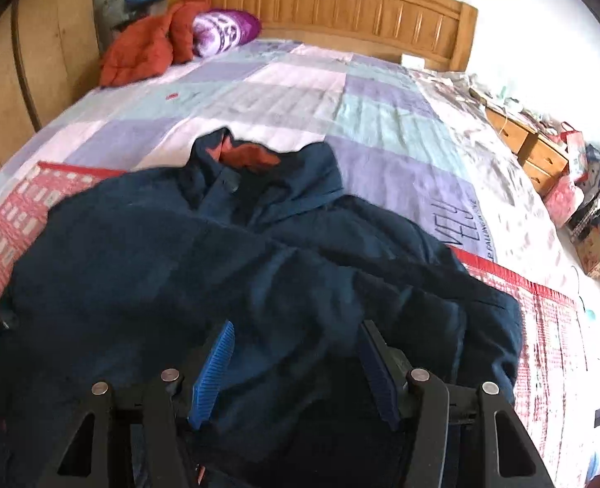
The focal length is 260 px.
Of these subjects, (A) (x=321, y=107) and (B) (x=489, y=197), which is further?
(A) (x=321, y=107)

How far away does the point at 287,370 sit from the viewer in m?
0.13

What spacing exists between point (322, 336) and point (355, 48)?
1642 mm

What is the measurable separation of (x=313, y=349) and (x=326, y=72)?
961 millimetres

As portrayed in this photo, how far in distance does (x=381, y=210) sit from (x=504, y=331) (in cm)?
18.6

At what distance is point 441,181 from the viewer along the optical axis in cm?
40.8

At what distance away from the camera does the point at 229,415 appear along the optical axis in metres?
0.11

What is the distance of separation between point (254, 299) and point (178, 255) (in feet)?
0.21

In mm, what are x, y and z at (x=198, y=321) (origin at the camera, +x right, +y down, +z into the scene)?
(-61, 46, 142)

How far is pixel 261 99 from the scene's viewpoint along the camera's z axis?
564 mm

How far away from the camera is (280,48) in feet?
3.60

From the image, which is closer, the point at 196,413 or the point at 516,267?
the point at 196,413

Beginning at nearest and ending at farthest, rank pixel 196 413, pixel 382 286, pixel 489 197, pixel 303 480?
pixel 196 413 → pixel 303 480 → pixel 382 286 → pixel 489 197

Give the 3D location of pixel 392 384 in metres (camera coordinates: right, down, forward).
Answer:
(0.030, 0.044, 0.070)

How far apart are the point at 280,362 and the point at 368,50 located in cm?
165.9

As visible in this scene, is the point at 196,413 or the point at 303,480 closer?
the point at 196,413

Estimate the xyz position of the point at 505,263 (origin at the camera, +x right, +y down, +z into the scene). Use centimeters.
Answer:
(32.4, 2.5, 30.9)

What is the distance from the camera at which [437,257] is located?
0.801 ft

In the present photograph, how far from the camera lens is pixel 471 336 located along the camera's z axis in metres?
0.14

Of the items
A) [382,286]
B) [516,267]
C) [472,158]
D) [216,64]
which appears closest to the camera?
[382,286]

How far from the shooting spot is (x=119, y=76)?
0.77m

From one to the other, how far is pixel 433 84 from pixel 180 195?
128.7 cm

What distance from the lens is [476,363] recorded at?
0.13 m
